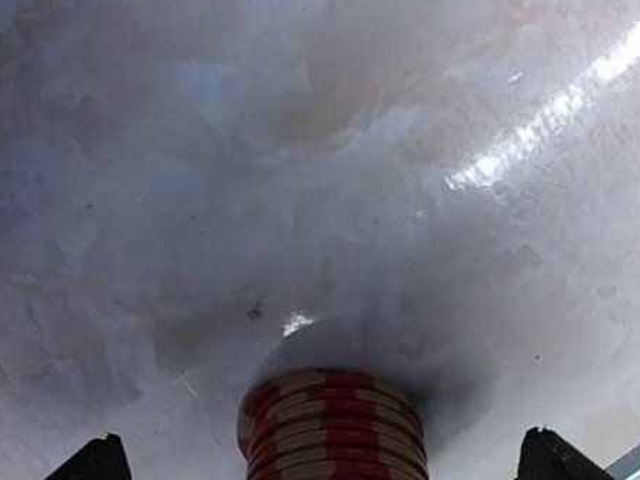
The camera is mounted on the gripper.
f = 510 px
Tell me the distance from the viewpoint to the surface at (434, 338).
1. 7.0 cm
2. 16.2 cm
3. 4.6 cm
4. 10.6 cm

4.

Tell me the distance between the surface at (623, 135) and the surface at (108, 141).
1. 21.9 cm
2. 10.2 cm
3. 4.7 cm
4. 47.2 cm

2.

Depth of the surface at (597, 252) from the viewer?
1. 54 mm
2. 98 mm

2.

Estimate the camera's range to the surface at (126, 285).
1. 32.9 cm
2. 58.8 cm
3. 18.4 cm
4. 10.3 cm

4.

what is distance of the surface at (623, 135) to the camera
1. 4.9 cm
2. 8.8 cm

2.

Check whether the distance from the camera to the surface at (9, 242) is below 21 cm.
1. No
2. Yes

2.

